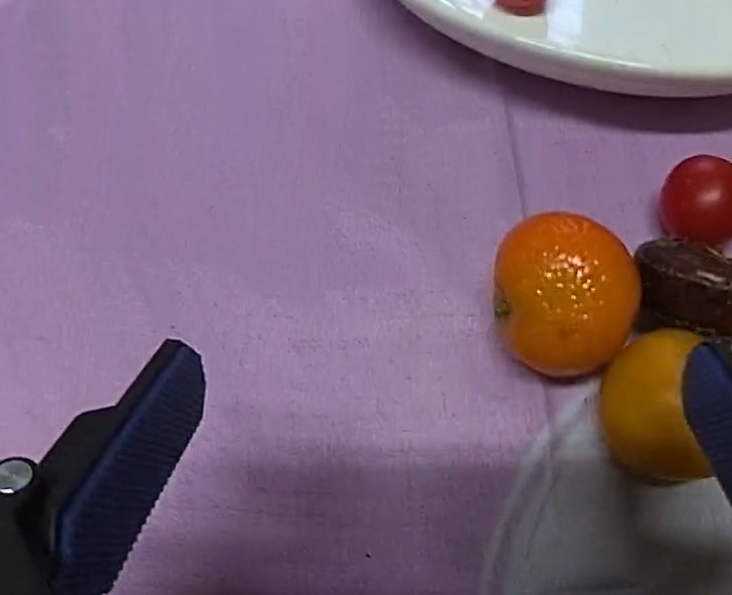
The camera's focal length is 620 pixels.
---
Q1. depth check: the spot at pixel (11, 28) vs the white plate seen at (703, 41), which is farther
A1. Probably the spot at pixel (11, 28).

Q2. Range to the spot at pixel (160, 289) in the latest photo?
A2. Roughly 198mm from the viewpoint.

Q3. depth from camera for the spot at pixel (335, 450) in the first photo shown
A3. The spot at pixel (335, 450) in the first photo shown sits about 166mm away.

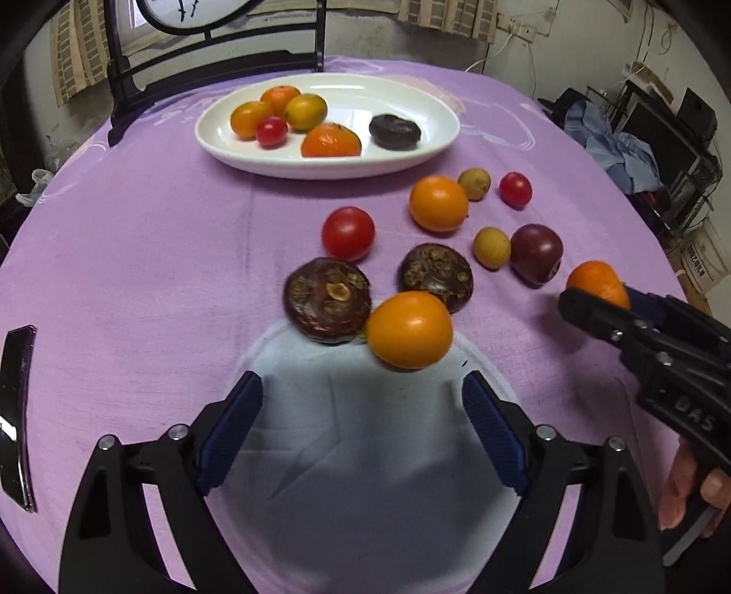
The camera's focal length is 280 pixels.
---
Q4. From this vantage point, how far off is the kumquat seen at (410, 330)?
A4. 114mm, roughly.

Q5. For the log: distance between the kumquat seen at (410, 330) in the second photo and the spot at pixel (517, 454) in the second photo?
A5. It comes to 65mm.

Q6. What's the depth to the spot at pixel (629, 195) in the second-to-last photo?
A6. It's about 195mm away.

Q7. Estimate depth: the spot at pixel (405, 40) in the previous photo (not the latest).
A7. 246mm or so.

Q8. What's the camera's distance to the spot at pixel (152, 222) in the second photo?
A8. Estimated at 168mm.

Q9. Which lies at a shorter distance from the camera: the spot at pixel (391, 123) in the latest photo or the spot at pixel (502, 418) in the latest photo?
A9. Closer: the spot at pixel (502, 418) in the latest photo

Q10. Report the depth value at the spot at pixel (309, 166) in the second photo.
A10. 158mm or so.

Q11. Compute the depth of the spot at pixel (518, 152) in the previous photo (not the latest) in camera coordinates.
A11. The spot at pixel (518, 152) in the previous photo (not the latest) sits about 209mm away.

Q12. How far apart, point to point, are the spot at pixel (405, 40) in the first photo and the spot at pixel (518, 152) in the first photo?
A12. roughly 78mm

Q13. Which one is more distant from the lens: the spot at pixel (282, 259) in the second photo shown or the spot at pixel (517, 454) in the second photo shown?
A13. That's the spot at pixel (282, 259) in the second photo shown.

